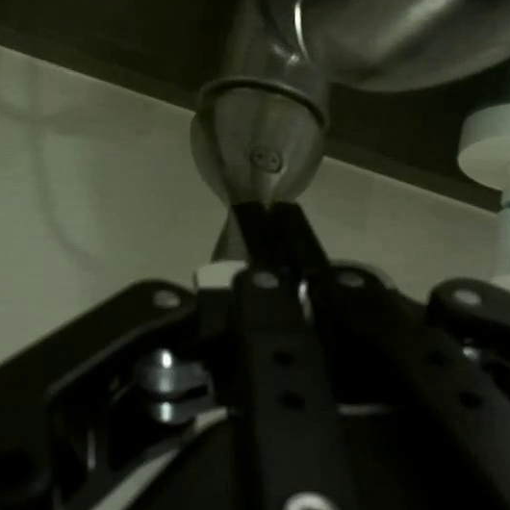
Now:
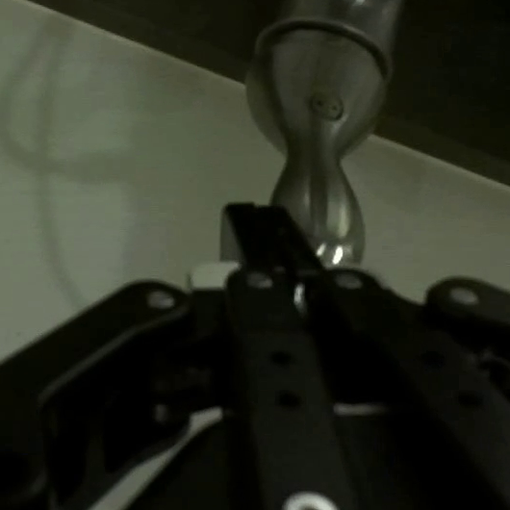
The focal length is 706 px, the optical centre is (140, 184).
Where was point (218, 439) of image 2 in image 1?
on the gripper
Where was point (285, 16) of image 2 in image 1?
[224, 74]
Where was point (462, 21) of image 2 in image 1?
hidden
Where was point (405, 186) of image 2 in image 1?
[354, 204]
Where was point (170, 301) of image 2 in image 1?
on the gripper
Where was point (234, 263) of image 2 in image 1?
on the gripper
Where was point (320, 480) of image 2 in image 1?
on the gripper
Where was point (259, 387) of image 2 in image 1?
on the gripper
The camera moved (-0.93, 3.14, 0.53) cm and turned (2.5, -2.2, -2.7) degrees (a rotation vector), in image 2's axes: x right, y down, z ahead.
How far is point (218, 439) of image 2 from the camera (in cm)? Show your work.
In image 1: it moves with the camera, so can't triangulate
Estimated depth ≈ 9.0 cm
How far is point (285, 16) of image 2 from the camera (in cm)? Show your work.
In image 1: (224, 74)
Lens distortion: small
Without the rotation = (224, 74) rotated by (-2.5, 2.2, 2.7) degrees = (255, 110)
Disparity in y = 110 - 16 = 94 px
Pixels from centre = 110 - 184 = -74 px
Depth = (focal length · move down - pixels from centre · move ahead) / disparity = (706 · 3.14 - (-74) · 0.53) / 94 = (2216.84 - (-39.22)) / 94 = 2256.06 / 94 = 24.0 cm
